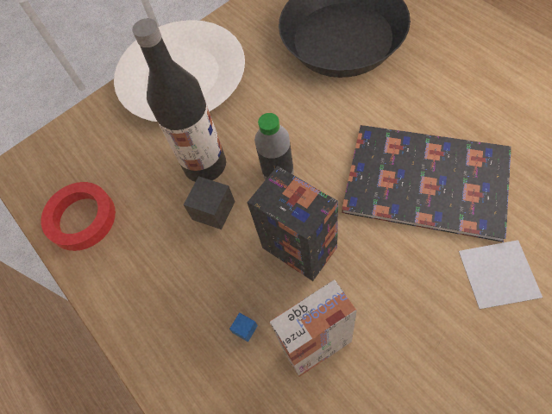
Between pixel <47, 282> and the block near <210, 203>, the one that comes first in depth is the block near <210, 203>.
The real-world distance between the box near <295, 222> and the block near <210, 203> is approximately 0.19 m.
Between the bottle near <272, 145> and the box near <295, 222>, the one that lies farther from the camera is the bottle.
Measured from the camera, the closer of pixel <23, 246> and the cube near <243, 327> is the cube near <243, 327>.
The depth of pixel <431, 178> is 0.77 m.
Straight-line distance, the bottle near <272, 145> to the cube near <243, 327>: 0.26 m.
Pixel <545, 3> and pixel <47, 282> sit about 1.55 m from each other.
The photo places pixel <248, 178> at a depth of 0.81 m.
